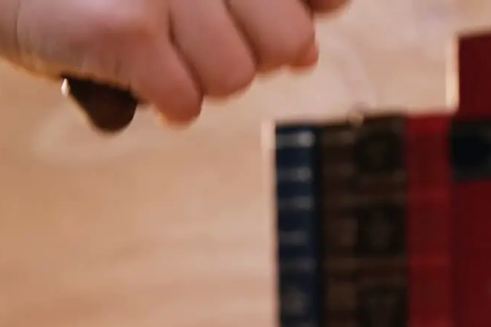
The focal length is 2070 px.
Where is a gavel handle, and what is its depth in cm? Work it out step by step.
Position in the image: (103, 103)
Edges: (63, 80), (131, 119)
Apparent size = √((131 - 63)² + (119 - 80)²) = 78 px
Actual size ≈ 3.5 cm
Distance from the camera = focal length · actual size / apparent size = 2070 · 3.5 / 78 = 92.9 cm
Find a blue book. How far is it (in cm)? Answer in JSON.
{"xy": [299, 311], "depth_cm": 114.8}
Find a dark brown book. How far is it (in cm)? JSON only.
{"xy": [383, 296], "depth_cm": 113.5}
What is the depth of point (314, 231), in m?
1.146
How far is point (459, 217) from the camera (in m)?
1.098
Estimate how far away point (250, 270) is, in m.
1.420
